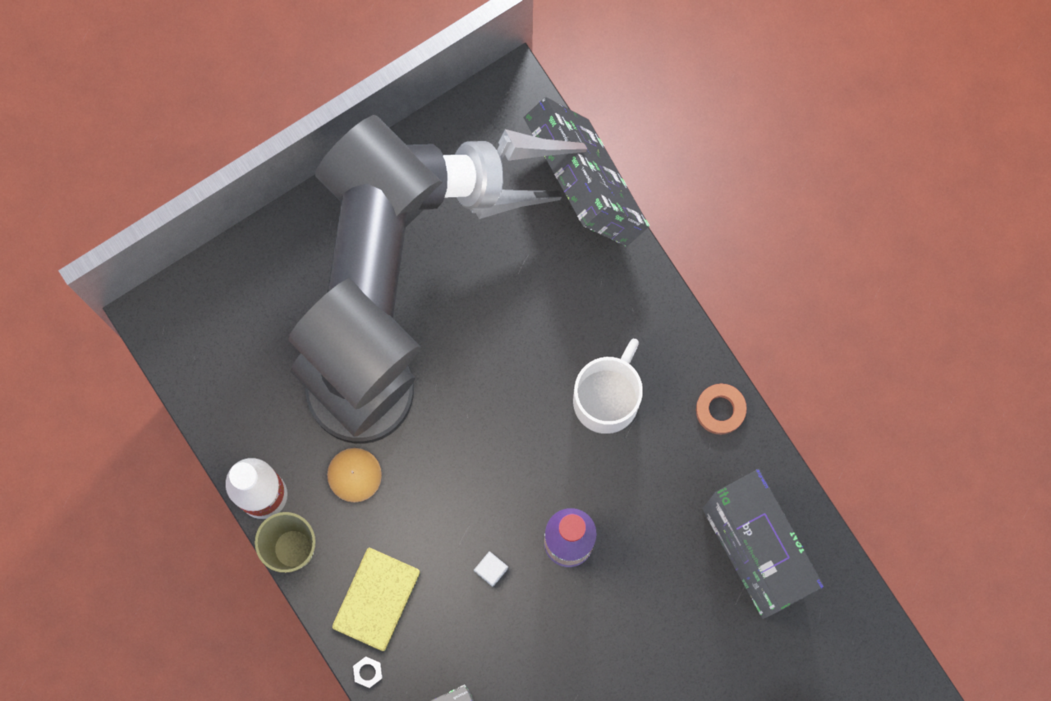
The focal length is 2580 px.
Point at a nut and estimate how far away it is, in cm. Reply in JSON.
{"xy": [358, 669], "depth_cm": 311.4}
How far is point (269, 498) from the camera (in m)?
3.019
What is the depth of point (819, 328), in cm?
406.1
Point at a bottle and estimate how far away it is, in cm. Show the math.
Position in the image: (256, 488)
Edge pixels: (239, 506), (273, 471)
Size in the image = sqrt((273 - 239)**2 + (506 - 471)**2) = 49 px
Physical size ~ 5.7 cm
Distance = focal length * physical size / size in the image = 2580 * 5.7 / 49 = 300.1 cm
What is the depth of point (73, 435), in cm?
403.4
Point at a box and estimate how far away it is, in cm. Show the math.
Position in the image: (761, 544)
Edge pixels: (729, 485), (793, 602)
Size in the image = sqrt((793 - 729)**2 + (602 - 485)**2) = 133 px
Physical size ~ 15.2 cm
Distance = focal length * physical size / size in the image = 2580 * 15.2 / 133 = 294.9 cm
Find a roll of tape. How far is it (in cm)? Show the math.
Position in the image: (732, 397)
Edge pixels: (696, 409), (745, 409)
Size in the image = 745 - 696 = 49 px
Physical size ~ 6.0 cm
Distance = focal length * physical size / size in the image = 2580 * 6.0 / 49 = 315.9 cm
